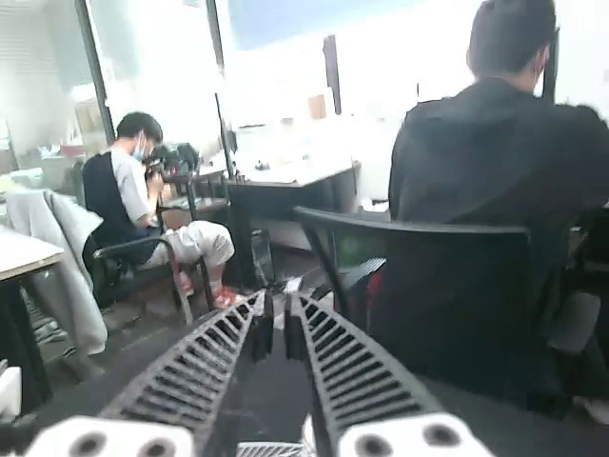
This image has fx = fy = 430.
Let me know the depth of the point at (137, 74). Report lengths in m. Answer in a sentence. From where the picture was taken, the point at (137, 74) is about 2.98 m away.
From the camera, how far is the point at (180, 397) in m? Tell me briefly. The depth at the point at (180, 397) is 0.09 m.
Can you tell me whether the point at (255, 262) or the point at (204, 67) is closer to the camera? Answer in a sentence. In this photo, of the point at (255, 262) and the point at (204, 67), the one closer to the camera is the point at (255, 262).
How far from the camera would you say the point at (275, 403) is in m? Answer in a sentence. Relative to the camera, the point at (275, 403) sits at a depth of 0.57 m.
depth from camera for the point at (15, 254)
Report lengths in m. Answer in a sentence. The point at (15, 254) appears at a camera distance of 1.46 m.
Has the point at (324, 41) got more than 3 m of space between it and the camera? no
